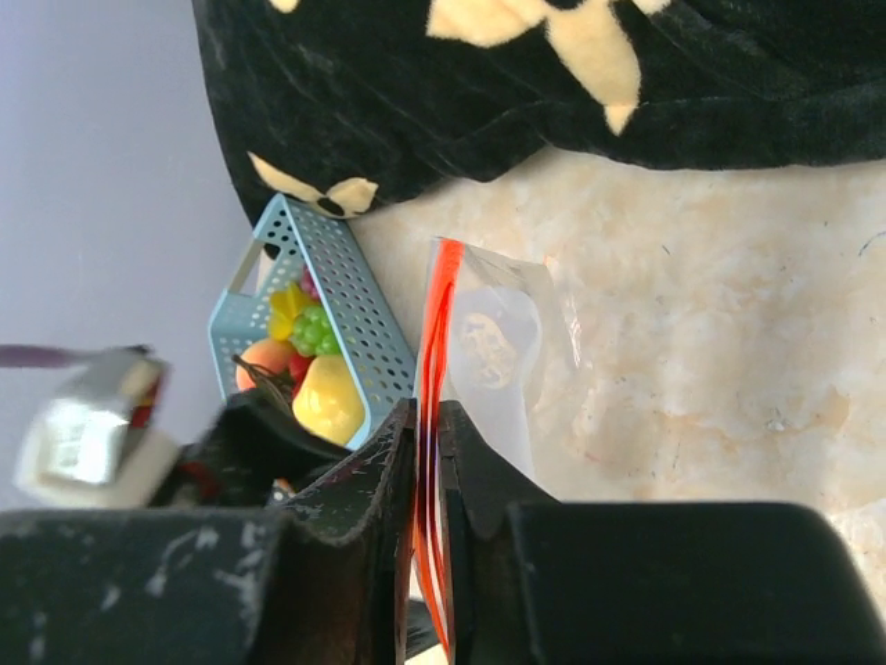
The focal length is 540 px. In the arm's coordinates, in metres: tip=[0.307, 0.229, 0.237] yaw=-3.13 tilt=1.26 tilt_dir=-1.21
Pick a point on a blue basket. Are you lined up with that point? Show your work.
Blue basket: pixel (319, 241)
Going straight down, the gripper lands at: (724, 440)
Offset right in the image ≈ -0.326 m
Offset up in the image ≈ 0.199 m
Image right, in the arm's axes = (cos(yaw), sin(yaw)) = (cos(-3.13), sin(-3.13)) = (-1.000, -0.012)
Image up, in the arm's axes = (-sin(yaw), cos(yaw)) = (0.012, -1.000)
Move = offset right × image right + offset up × image up = -0.326 × (-1.000, -0.012) + 0.199 × (0.012, -1.000) = (0.328, -0.195) m
New position = tip + move = (0.307, 0.229) + (0.328, -0.195) = (0.635, 0.034) m
Distance to move = √(0.328² + (-0.195)²) = 0.382 m
Lined up (within 0.02 m)? 0.382 ≥ 0.02, so no
